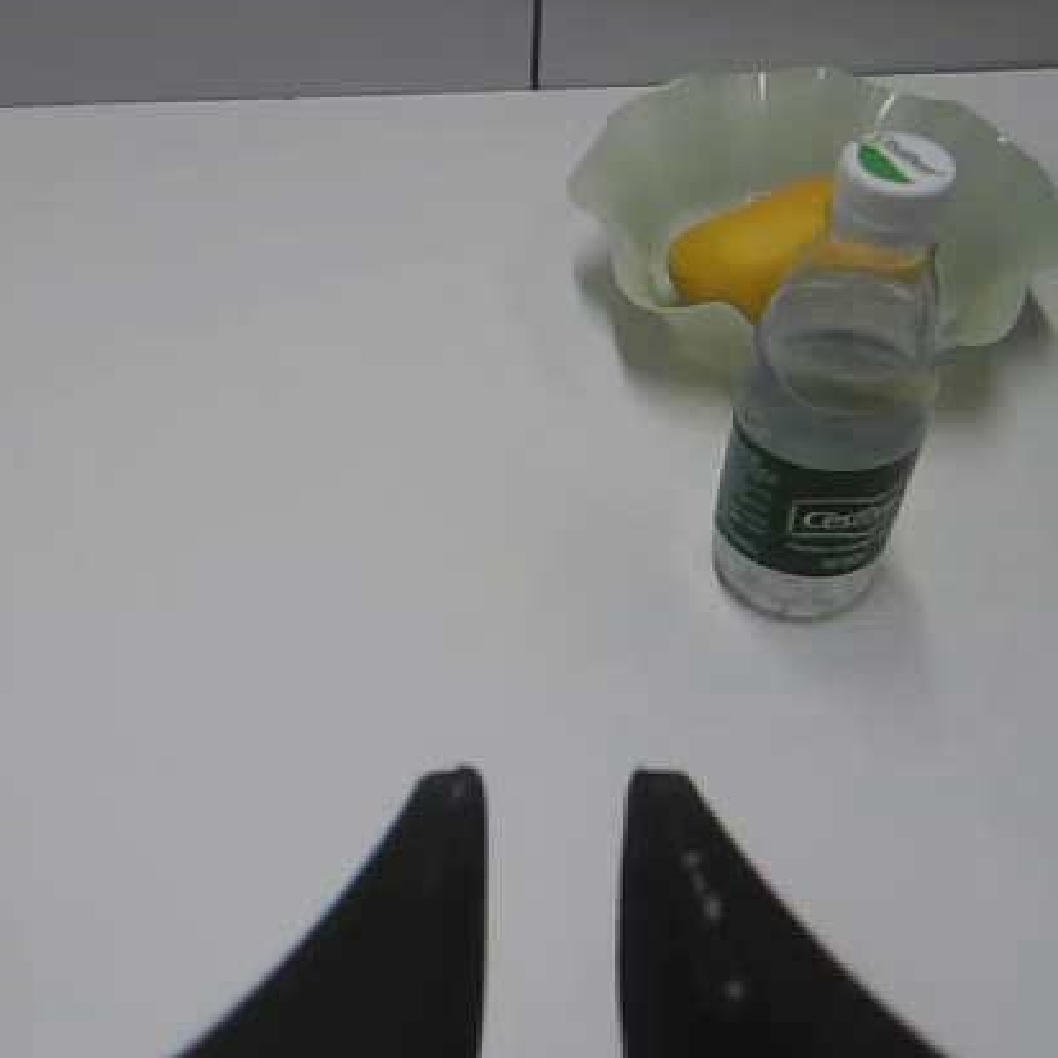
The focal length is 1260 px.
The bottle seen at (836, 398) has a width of 5.6 cm.
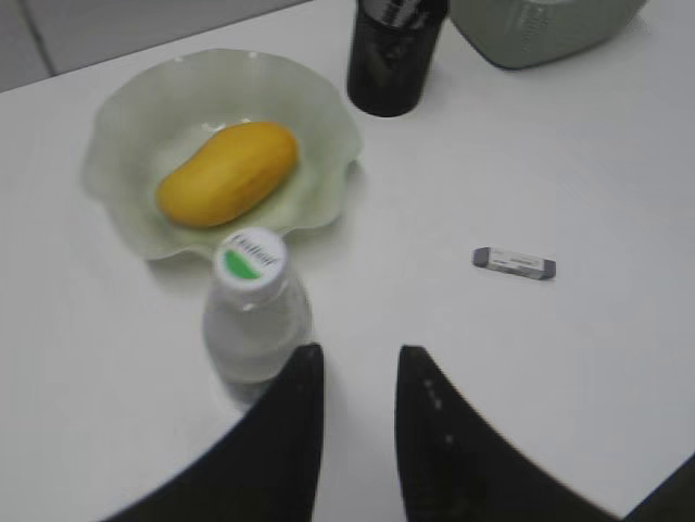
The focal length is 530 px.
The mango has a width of 6.1 cm.
